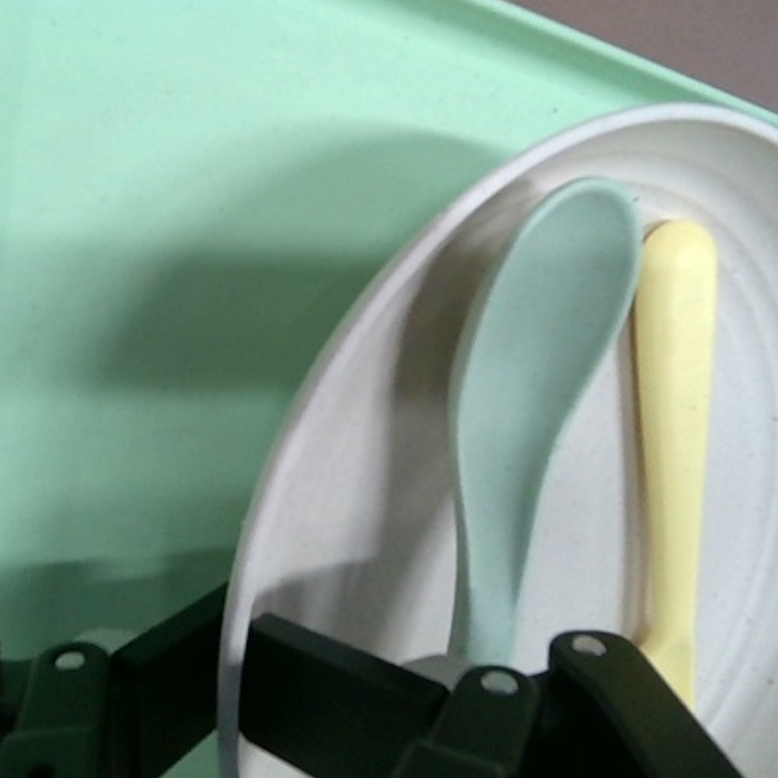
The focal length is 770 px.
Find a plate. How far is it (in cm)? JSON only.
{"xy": [347, 540], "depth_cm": 14.3}
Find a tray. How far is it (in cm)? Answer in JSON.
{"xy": [168, 109], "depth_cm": 15.0}
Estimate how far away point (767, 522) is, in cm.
20.8
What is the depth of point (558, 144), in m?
0.124
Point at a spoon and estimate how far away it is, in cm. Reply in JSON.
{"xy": [554, 304], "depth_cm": 14.6}
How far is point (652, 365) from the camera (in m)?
0.179
